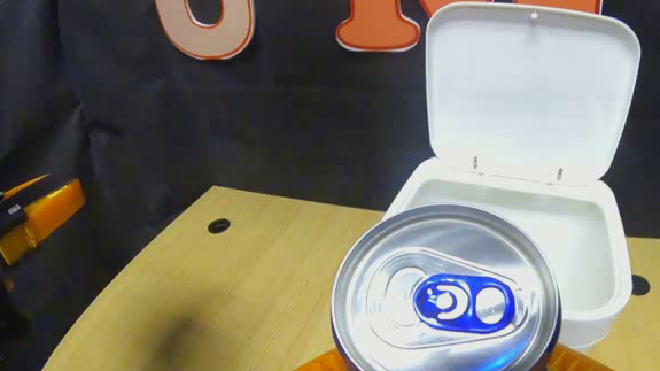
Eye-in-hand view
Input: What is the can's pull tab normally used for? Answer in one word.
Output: Opening
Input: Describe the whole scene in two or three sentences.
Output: A metal drink can with a blue pull tab is seen from above, close to the camera, over a light wooden table. Behind it is a white box with its lid open. A black cloth hangs in the background with orange letter-like shapes along the top, and a dark object with an orange part is at the left edge.
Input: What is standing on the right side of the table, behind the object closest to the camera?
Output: An open white box
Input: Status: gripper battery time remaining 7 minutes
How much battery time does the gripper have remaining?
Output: 7 minutes
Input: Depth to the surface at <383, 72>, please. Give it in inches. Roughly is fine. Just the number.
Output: 19
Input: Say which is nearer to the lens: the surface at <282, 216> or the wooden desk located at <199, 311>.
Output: wooden desk located at <199, 311>
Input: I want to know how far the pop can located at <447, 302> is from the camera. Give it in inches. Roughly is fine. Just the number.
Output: 4
